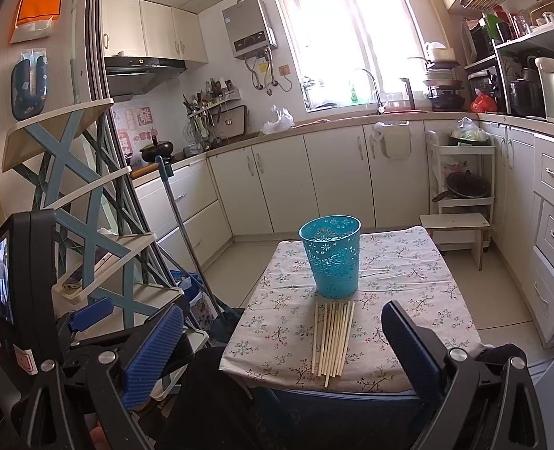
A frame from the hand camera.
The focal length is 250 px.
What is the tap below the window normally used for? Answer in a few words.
Running water into the sink
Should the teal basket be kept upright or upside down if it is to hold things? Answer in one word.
Upright
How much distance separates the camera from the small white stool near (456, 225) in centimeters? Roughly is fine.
95 cm
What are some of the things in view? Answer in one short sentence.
A kitchen with cabinets, a sink by a window, a teal basket, some wooden sticks, a patterned cloth and shelves.
